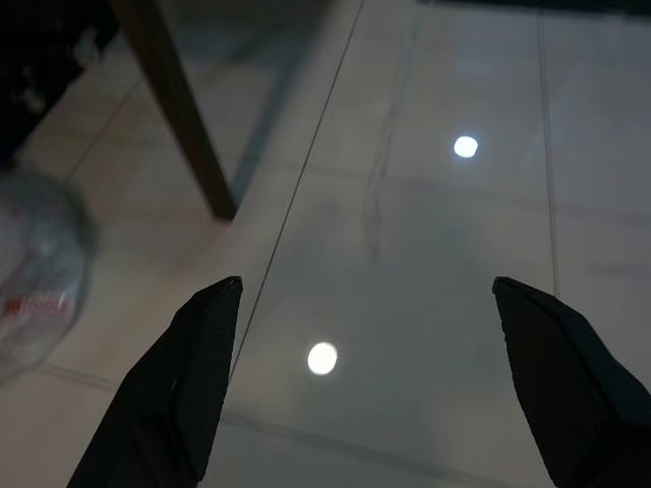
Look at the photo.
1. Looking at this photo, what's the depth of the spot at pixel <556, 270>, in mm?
765 millimeters
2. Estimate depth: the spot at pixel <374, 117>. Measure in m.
0.975 meters
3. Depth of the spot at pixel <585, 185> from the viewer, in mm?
862 millimeters
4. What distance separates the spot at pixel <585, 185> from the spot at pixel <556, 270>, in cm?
22.8 centimeters
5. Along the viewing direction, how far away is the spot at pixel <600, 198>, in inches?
33.3 inches
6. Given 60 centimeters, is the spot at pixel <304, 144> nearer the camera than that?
no
